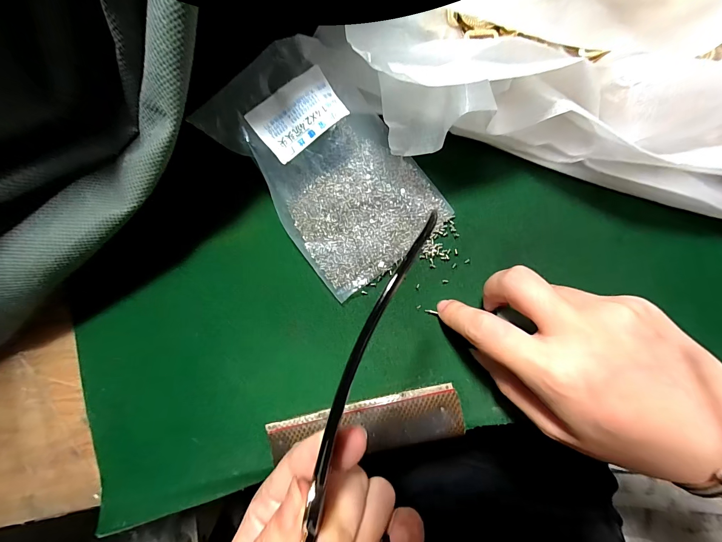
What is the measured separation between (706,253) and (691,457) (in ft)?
0.503

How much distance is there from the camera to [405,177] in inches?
7.83

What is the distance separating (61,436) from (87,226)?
141 mm

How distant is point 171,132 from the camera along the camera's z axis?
0.482ft

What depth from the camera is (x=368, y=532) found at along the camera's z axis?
133 millimetres

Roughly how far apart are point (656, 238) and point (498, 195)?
10.6cm

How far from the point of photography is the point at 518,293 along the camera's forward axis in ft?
0.511

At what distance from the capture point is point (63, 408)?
0.200 metres

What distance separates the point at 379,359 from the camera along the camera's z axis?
20.5 cm

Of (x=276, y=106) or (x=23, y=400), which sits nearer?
(x=276, y=106)

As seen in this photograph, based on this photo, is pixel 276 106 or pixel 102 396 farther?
pixel 102 396

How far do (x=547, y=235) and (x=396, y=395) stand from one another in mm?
142

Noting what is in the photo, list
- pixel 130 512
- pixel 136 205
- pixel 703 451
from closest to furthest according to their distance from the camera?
pixel 703 451
pixel 136 205
pixel 130 512

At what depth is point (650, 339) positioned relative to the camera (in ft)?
0.454

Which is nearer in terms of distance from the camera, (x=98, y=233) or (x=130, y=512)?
(x=98, y=233)

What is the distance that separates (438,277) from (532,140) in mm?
100

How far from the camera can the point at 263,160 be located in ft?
0.566

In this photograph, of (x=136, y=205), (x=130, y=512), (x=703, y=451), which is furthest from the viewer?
(x=130, y=512)

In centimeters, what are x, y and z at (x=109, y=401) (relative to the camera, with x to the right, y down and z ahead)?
(-15.7, 8.2, 20.2)

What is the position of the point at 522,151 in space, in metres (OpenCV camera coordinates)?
(0.099, -0.074, 0.199)

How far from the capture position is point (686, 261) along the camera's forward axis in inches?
8.32

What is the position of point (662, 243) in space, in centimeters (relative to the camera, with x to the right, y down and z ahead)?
(19.6, -1.7, 20.9)

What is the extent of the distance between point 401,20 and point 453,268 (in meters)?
0.140
